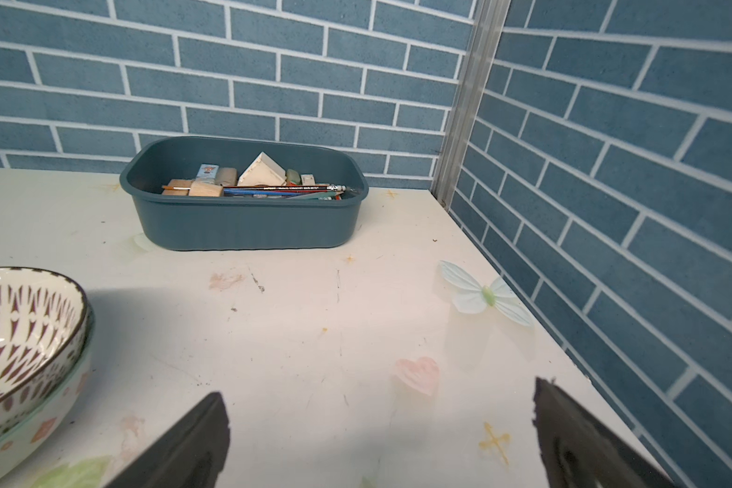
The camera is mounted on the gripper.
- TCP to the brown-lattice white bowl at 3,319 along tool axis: 8.3 centimetres
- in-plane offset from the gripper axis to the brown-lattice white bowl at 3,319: left by 23.0 centimetres, down by 4.9 centimetres
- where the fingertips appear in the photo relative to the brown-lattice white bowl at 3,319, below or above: below
